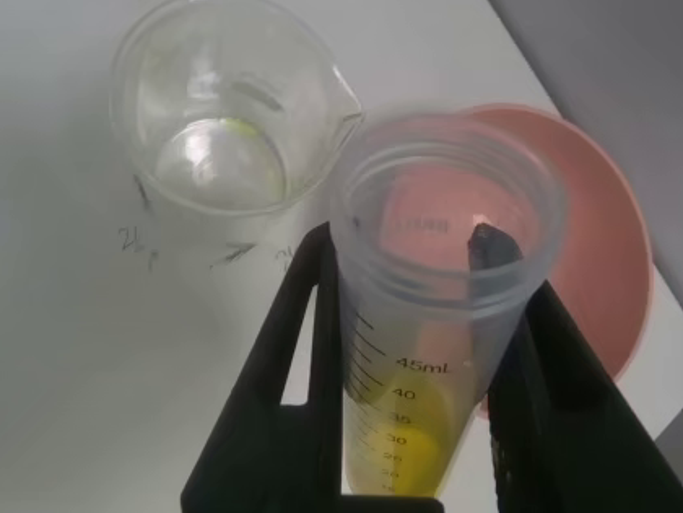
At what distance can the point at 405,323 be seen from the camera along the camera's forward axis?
8.7 centimetres

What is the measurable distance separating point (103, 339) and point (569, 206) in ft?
0.82

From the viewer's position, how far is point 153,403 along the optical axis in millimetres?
260

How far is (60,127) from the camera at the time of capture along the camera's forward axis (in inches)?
10.44

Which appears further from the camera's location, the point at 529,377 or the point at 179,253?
the point at 179,253

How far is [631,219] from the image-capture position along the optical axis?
0.873ft

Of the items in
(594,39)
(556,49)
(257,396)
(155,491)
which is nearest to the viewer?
(257,396)

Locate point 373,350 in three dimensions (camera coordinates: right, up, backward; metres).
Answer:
(0.006, -0.017, -0.095)

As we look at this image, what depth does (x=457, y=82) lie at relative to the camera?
32.9cm

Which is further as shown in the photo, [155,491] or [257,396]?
[155,491]

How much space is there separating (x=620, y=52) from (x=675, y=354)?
208 mm

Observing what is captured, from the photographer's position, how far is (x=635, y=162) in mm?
320

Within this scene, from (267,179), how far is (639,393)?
280 millimetres

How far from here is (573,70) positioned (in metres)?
0.32

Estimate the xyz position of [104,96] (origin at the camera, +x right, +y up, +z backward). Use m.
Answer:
(-0.119, 0.081, -0.273)

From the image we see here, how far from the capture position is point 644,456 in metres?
0.07

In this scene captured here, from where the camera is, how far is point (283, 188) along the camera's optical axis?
0.937 feet

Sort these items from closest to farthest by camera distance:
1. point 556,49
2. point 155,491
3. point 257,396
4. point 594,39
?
point 257,396 < point 155,491 < point 594,39 < point 556,49

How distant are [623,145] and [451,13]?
0.448 ft

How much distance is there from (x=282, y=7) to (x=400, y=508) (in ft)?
0.98

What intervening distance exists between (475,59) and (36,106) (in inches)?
9.86

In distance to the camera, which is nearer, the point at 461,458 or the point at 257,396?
the point at 257,396

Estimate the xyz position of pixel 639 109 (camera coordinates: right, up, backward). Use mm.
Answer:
(173, 85, -297)
